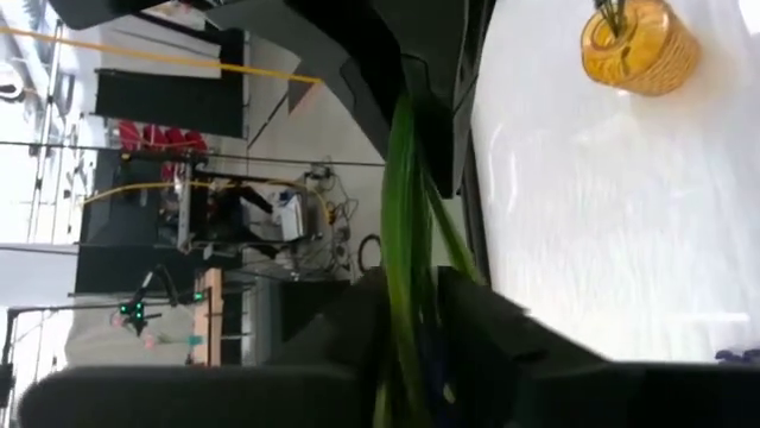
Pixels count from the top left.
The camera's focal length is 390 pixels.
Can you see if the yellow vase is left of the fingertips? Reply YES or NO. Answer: NO
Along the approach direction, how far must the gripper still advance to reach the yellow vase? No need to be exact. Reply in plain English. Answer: Projected onto the approach axis, the distance from the fingertips to the yellow vase comes to 9 inches.
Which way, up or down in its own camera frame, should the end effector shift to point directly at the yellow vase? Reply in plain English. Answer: Per the wrist feed, pointing the jaws at the yellow vase needs a move up.
